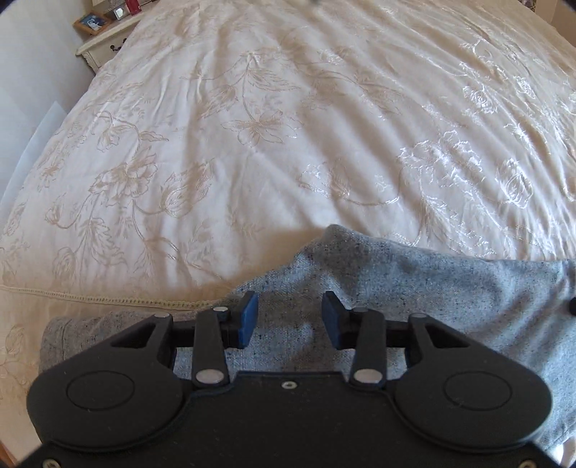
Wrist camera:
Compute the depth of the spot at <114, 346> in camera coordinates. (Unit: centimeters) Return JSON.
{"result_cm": 6.8}
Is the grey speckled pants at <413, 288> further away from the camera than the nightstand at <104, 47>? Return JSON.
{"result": false}
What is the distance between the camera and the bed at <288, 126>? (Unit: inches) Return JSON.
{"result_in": 9.7}
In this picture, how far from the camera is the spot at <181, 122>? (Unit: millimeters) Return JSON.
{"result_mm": 270}
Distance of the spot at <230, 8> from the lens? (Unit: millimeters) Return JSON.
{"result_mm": 441}
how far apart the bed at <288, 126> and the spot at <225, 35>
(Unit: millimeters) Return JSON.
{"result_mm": 291}
